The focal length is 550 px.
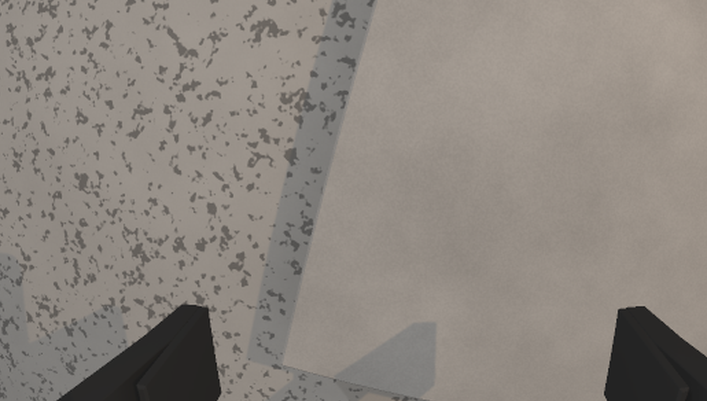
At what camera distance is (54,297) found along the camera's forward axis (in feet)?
0.719

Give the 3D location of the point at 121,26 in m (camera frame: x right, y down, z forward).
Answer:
(-0.089, -0.063, 0.186)

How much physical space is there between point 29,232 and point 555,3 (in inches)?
8.85

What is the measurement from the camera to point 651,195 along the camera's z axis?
15.8 cm

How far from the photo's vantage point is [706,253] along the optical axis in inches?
6.37

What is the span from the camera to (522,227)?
16.4cm

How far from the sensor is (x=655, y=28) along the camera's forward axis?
0.474 feet

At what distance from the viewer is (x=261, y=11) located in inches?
7.14

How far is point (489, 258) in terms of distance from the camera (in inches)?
6.60

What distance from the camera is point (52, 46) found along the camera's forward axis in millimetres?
190

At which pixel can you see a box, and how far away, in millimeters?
(555, 127), 155 millimeters

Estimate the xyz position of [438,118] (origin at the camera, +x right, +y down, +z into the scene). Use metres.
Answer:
(0.025, -0.024, 0.157)
